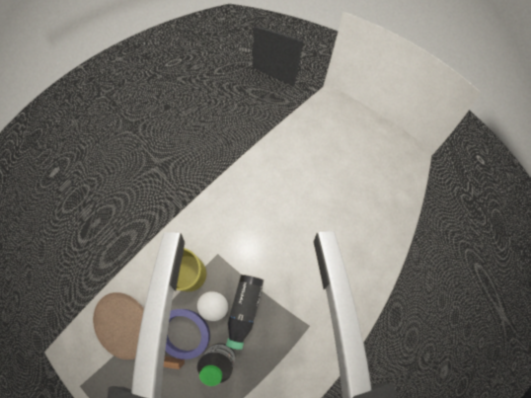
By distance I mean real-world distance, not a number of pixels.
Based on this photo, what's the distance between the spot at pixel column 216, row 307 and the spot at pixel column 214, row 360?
0.10 m
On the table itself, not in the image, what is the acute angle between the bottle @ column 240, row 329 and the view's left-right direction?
78 deg
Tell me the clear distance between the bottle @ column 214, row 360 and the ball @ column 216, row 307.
0.05 m
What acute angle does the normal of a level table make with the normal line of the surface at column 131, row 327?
0 deg
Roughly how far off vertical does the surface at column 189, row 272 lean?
90 deg
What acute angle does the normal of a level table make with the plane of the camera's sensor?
63 deg
